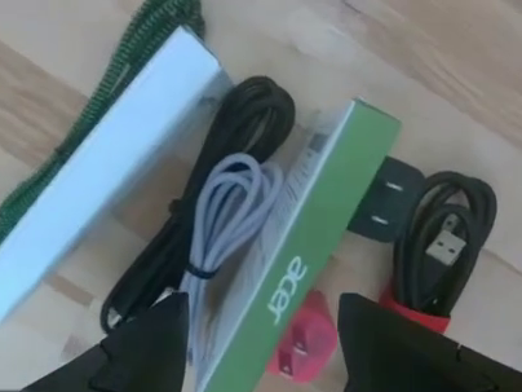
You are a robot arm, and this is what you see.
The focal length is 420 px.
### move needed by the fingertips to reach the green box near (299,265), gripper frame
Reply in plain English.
That's 0.5 inches right, 0.1 inches up and 0.8 inches forward.

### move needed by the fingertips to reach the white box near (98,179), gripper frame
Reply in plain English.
That's 2.0 inches left, 1.0 inches up and 1.2 inches forward.

